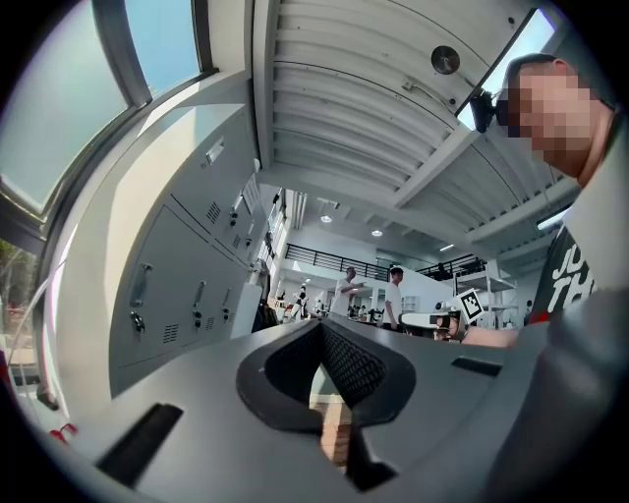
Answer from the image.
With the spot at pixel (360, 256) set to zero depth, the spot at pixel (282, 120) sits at -3.18 m.
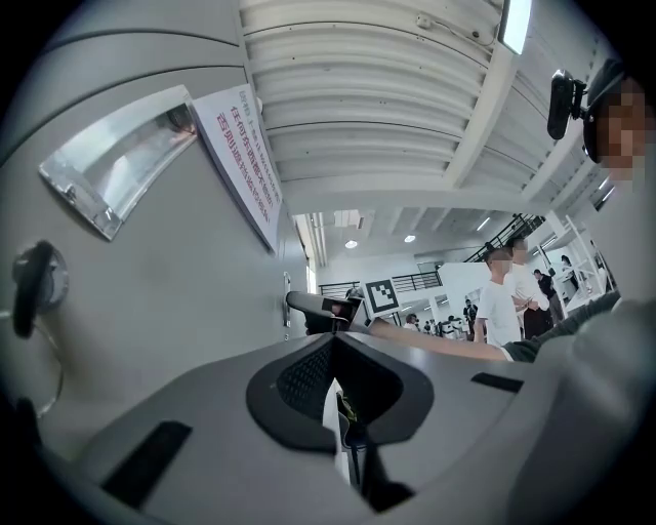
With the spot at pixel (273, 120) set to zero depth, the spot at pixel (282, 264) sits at -0.60 m.
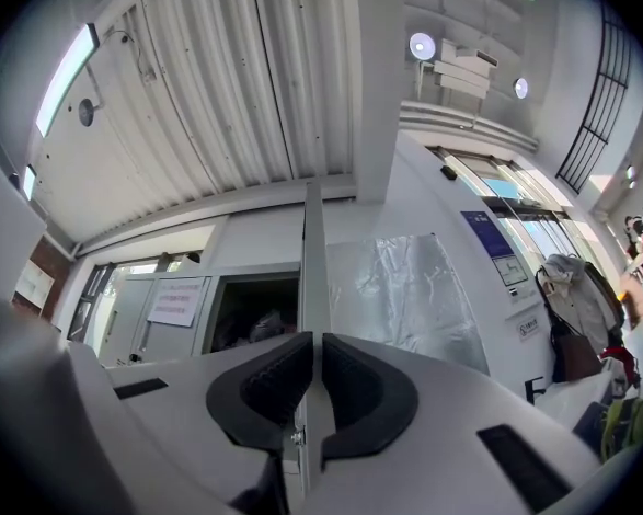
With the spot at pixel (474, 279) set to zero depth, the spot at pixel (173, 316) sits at -0.39 m.
